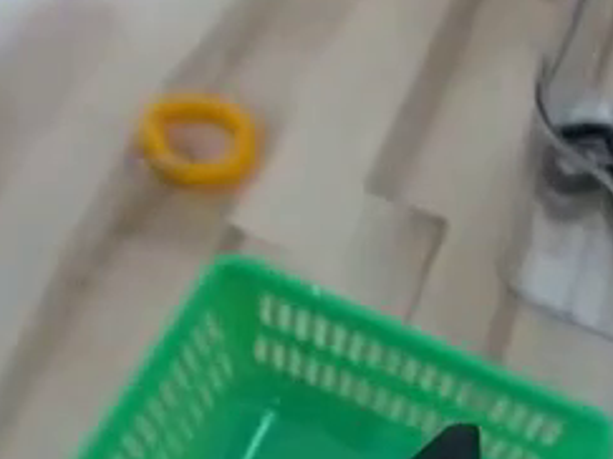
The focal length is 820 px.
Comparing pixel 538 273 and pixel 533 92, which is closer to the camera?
pixel 538 273

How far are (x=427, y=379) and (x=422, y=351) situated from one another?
0.01 meters

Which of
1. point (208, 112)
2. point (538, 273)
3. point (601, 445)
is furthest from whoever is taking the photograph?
point (208, 112)

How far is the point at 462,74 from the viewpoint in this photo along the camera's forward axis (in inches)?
17.27

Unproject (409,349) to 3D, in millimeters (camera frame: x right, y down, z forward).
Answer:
(36, 41, 282)

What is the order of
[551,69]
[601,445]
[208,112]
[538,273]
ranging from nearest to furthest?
[601,445] < [538,273] < [208,112] < [551,69]

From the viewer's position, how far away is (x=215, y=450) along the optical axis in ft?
1.02

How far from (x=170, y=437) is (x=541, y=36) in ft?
1.00

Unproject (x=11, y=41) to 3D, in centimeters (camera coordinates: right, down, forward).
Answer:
(-12.9, -8.4, 42.7)

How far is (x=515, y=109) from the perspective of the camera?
1.401 feet

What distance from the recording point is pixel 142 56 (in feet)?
1.40

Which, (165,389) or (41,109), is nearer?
(165,389)

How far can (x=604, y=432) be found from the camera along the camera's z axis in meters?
0.26

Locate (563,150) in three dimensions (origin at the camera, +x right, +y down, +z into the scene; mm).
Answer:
(127, -41, 395)

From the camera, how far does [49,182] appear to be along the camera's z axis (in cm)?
38.1

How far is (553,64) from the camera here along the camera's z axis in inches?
17.62

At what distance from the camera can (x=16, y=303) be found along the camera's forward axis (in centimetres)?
34.6

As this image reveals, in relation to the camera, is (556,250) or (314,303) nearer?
(314,303)

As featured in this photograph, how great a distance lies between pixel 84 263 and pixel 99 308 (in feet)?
0.07

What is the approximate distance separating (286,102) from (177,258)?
102 mm

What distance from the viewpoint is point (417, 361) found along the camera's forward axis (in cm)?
28.5

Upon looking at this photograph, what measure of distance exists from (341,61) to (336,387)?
0.19 metres

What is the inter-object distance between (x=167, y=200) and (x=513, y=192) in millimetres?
158
